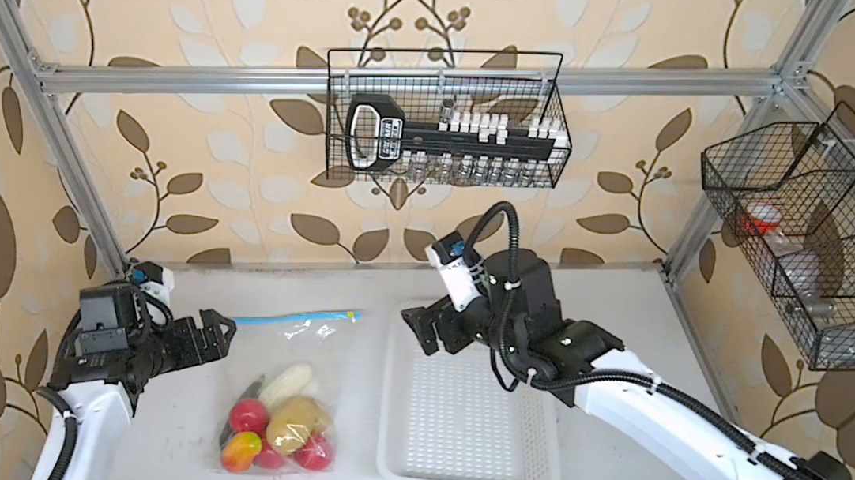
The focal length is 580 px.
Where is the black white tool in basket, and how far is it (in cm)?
(378, 135), 84.9 cm
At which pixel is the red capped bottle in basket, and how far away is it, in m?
(762, 217), 0.821 m
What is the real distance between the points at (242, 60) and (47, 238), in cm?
45.8
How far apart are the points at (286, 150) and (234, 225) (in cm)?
22.1
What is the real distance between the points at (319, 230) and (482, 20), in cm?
49.0
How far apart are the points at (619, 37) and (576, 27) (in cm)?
7.1
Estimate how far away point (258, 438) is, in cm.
88.8
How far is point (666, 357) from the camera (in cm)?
108.9
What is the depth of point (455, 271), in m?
0.710
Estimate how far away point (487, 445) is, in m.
0.967
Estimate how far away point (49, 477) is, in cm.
46.4
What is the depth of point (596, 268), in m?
1.228
